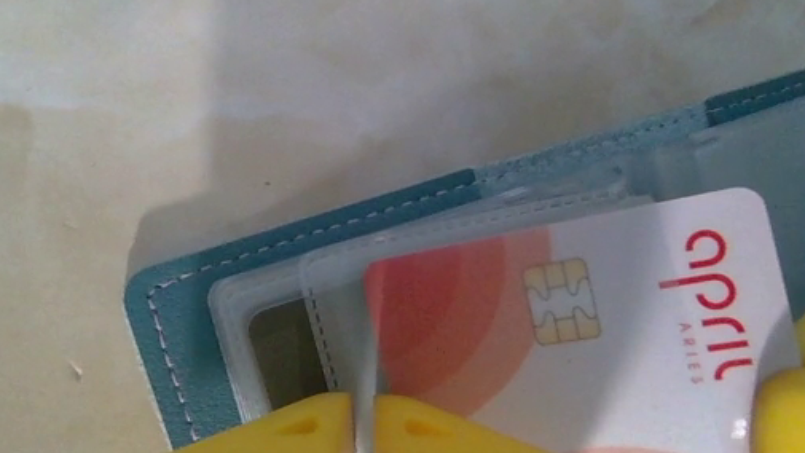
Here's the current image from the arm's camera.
Q1. Is moving up or moving down in the wrist cam view what aims the gripper at the pink card seen at <622, 319>?
A1. Up.

Q2. How far away from the viewer does the card holder seen at <176, 307> sit?
A2. Roughly 9.2 centimeters.

Q3. Left or right of the claw is the pink card seen at <622, 319>?
A3. Right.

Q4. Shift needed to aim at the card holder seen at <176, 307>, excluding any forward motion?
A4. Left 2.7 centimeters, then up 1.7 centimeters.

